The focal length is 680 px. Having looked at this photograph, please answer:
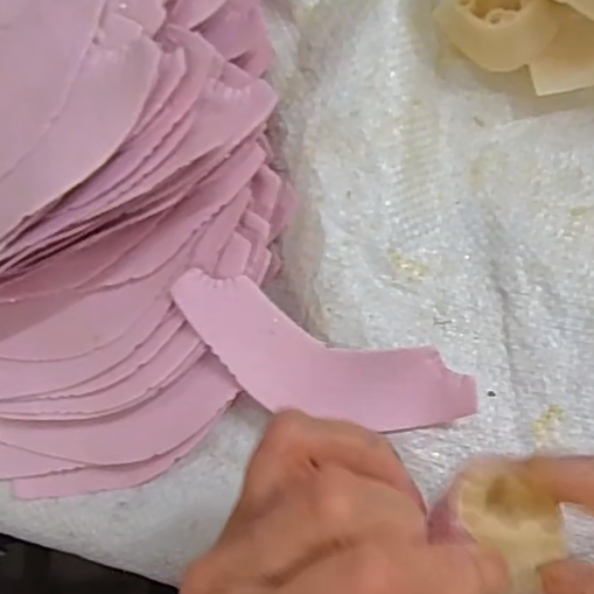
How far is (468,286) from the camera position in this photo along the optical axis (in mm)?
271

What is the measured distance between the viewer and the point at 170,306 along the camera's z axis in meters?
0.26

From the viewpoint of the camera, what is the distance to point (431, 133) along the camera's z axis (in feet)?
0.94

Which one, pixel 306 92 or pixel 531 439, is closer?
pixel 531 439

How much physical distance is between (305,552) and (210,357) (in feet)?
0.38

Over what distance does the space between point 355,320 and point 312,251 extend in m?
0.03

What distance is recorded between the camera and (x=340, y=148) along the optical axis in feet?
0.90

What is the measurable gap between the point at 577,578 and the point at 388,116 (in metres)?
0.19

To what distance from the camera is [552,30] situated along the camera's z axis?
0.28 m

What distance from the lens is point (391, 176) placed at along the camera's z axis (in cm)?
27.3

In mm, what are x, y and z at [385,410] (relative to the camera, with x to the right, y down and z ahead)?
(32, 41, 240)

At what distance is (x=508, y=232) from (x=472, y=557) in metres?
0.15

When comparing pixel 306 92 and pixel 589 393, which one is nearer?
pixel 589 393

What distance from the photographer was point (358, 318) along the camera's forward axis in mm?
258

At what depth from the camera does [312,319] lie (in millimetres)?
263

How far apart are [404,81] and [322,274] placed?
8.5 centimetres

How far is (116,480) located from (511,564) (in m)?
0.16

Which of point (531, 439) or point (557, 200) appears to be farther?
point (557, 200)

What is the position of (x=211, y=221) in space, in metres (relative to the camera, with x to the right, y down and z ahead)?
(-0.031, -0.027, 0.265)

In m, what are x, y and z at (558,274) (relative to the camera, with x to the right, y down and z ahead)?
(0.105, -0.008, 0.266)

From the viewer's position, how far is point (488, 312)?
268 mm
